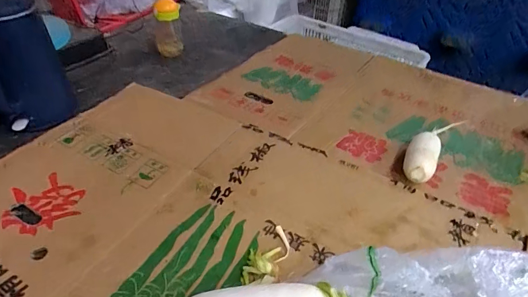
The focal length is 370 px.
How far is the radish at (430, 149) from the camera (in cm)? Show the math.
Edge pixels: (453, 123), (416, 183)
True span ≈ 13.9 cm
Span in pixels = √((453 − 416)² + (183 − 123)²) = 70 px
Distance = focal length × true span / span in pixels = 370 × 13.9 / 70 = 73.5 cm
